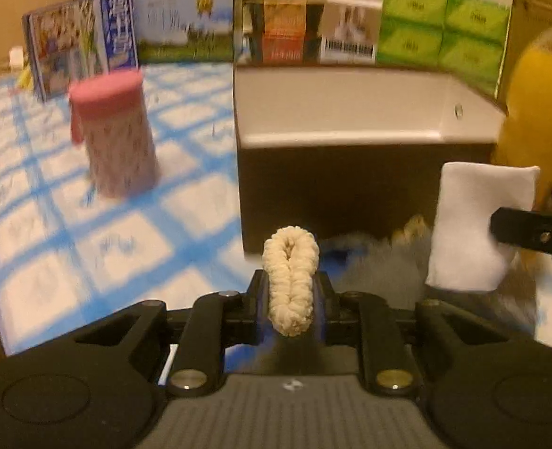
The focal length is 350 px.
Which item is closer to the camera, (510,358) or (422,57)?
(510,358)

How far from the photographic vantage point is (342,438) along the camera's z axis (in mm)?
47

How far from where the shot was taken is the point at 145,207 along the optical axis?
15.28 inches

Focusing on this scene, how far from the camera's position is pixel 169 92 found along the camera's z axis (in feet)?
2.23

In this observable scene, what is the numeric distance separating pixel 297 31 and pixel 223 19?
0.19m

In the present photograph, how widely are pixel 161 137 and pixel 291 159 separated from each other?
32.8cm

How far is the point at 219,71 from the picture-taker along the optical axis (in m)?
0.78

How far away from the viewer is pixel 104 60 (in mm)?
736

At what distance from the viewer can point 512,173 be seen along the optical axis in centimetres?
15.6

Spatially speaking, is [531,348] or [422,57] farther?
[422,57]

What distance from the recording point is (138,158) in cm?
38.3

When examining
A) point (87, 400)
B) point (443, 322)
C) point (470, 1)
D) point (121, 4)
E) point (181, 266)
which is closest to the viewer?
point (87, 400)

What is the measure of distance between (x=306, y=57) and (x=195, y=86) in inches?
11.57

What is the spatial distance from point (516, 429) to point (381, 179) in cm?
26.2

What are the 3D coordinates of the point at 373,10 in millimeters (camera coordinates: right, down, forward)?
(205, -451, 626)

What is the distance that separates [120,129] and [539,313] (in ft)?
1.57

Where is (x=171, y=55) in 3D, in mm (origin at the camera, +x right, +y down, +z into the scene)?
(-282, -442, 828)

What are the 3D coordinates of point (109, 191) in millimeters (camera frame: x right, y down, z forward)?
(-202, -36, 391)

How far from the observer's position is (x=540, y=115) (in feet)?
0.65

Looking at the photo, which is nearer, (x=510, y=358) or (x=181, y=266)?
(x=510, y=358)

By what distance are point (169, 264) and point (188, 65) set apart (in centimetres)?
68.2

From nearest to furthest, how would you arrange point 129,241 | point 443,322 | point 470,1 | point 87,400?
1. point 87,400
2. point 443,322
3. point 129,241
4. point 470,1

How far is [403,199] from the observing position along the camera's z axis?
30.5 cm
